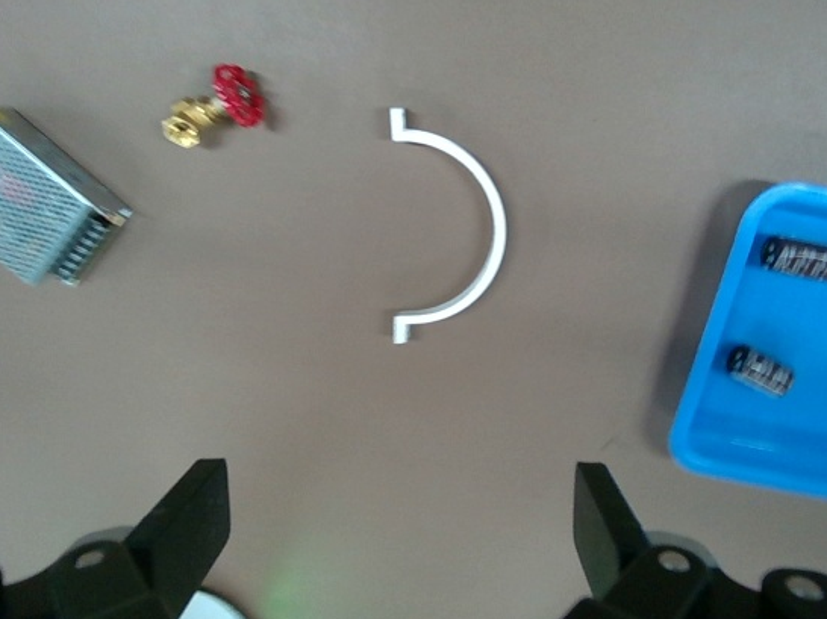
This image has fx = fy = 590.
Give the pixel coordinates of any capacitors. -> (809, 262)
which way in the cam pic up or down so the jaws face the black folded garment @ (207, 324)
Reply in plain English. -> I can't spot any black folded garment.
